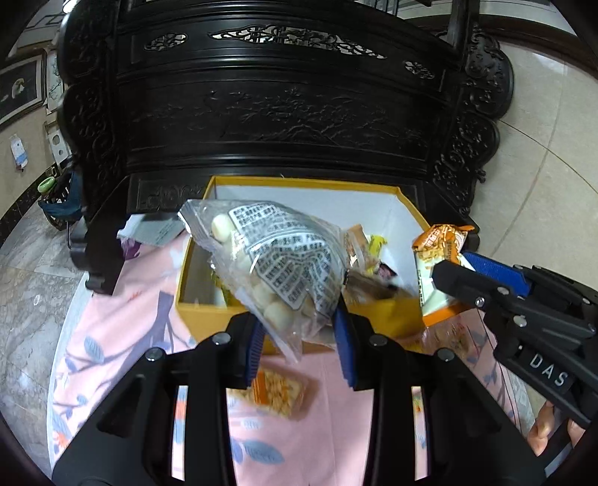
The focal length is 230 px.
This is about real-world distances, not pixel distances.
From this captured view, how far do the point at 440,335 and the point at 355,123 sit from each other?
373 mm

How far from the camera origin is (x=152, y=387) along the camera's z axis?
1.83 inches

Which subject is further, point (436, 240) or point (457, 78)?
point (457, 78)

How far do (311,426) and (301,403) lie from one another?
3.2 centimetres

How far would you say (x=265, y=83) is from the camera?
0.972ft

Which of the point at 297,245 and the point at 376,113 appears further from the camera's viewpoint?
the point at 376,113

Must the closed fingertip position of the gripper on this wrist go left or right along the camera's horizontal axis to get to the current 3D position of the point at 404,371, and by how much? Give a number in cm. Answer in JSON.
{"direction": "right", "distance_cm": 3.4}

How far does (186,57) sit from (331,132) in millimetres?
280

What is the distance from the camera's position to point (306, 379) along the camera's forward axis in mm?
239

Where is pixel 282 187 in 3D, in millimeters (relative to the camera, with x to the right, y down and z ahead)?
(-26, -79, 355)

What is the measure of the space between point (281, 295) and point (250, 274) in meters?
0.014

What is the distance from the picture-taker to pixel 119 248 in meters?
0.310

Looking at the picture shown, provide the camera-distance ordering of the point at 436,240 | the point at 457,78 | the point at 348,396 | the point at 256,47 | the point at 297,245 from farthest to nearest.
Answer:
the point at 457,78 > the point at 256,47 > the point at 348,396 > the point at 436,240 > the point at 297,245

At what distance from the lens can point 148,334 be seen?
0.781 ft

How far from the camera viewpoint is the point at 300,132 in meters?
0.362

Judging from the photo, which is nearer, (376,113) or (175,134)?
(175,134)

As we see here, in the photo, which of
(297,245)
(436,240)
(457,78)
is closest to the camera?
(297,245)

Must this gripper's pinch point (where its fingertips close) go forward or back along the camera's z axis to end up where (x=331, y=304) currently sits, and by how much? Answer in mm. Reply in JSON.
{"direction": "back", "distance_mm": 31}

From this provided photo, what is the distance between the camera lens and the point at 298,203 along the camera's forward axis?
1.245 feet

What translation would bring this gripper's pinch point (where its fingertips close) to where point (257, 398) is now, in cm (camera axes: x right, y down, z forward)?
(-4.2, 13.0, 6.1)

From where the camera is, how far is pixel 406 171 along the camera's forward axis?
444 mm

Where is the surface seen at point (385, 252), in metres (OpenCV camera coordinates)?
(0.166, 0.029, 0.420)

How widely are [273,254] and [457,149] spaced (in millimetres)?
457

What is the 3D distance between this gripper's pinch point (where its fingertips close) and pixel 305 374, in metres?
0.174

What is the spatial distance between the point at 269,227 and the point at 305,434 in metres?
0.243

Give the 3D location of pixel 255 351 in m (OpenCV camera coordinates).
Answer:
(-0.017, 0.045, 0.081)

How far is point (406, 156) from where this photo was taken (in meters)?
0.421
